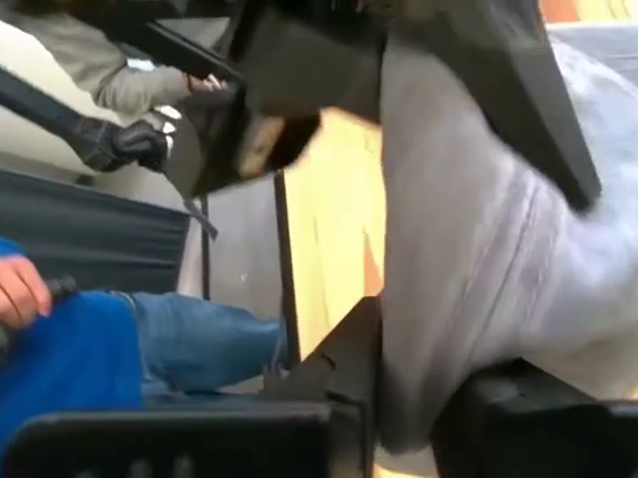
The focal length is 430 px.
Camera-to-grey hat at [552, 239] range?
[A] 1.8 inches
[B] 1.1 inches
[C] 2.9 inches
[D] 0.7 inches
C
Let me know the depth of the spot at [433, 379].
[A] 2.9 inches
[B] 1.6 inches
A
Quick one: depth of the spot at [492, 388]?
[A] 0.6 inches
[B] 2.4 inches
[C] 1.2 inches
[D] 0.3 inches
B
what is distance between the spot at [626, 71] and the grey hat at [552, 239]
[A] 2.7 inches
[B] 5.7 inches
A
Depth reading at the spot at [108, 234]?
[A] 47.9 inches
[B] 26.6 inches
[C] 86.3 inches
C
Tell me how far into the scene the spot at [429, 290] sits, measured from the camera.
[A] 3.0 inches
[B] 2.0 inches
A
